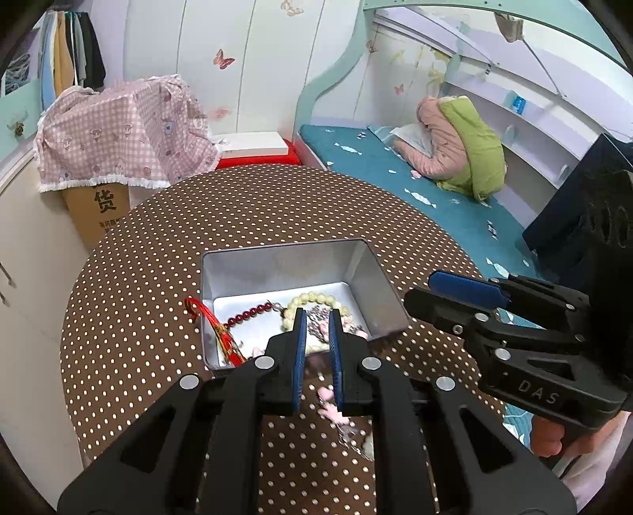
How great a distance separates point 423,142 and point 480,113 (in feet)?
1.968

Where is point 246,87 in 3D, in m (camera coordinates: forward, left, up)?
(1.152, 0.419, 0.996)

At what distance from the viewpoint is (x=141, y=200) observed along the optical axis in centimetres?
71.5

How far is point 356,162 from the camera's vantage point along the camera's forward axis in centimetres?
117.6

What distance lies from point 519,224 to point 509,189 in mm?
241

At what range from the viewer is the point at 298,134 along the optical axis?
1421 millimetres

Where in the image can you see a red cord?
[206,313]

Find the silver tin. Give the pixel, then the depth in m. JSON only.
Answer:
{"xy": [285, 254], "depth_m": 0.202}

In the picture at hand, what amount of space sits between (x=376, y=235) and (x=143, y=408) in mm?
344

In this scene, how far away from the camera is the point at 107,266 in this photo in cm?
21.5

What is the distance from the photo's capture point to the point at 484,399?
18.2 cm

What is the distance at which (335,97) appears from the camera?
4.468ft

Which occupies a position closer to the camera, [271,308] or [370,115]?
[271,308]

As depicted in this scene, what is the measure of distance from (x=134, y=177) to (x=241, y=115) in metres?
0.907

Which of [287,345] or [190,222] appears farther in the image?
[190,222]

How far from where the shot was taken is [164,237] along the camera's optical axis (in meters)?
0.266

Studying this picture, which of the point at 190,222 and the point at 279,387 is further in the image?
the point at 190,222

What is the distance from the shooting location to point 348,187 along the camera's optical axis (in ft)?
1.367

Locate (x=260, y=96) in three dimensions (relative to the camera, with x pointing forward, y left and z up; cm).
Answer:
(122.9, 34.3, 96.7)
